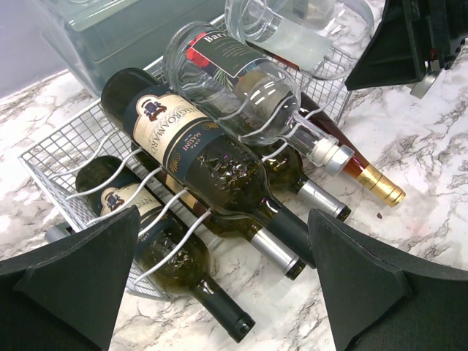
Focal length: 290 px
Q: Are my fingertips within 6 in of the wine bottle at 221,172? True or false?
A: true
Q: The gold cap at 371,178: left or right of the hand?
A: For the gold cap at 371,178, it's right.
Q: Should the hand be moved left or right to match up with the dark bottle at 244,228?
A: It's right for the dark bottle at 244,228.
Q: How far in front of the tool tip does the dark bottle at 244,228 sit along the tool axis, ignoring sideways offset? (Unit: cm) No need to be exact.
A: 10 cm ahead.
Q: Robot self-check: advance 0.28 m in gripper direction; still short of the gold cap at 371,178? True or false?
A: false
